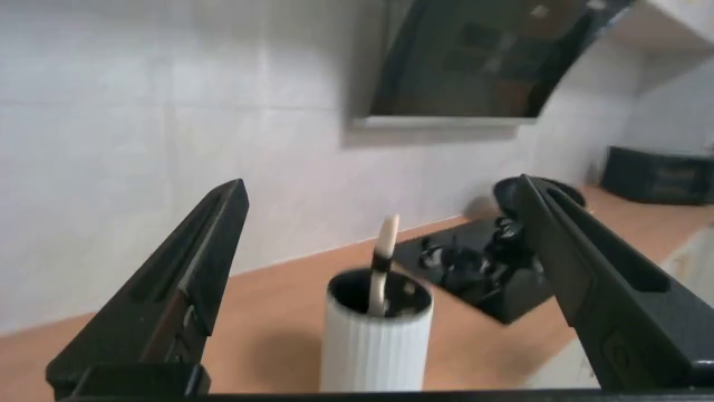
how far away is the holder at (377, 342) from the camera in this shot
Use millimeters. No need to be exact. Answer in a sentence. Answer: Relative to the camera, the holder at (377, 342) sits at a depth of 438 mm.
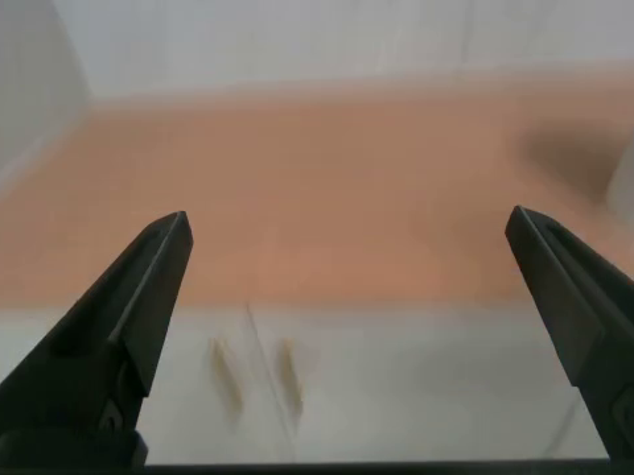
how far away is point (70, 129) from the camera in this shot
Use millimeters. No need to be exact. Answer in a sentence. Answer: Relative to the camera, point (70, 129) sits at a depth of 775 mm.
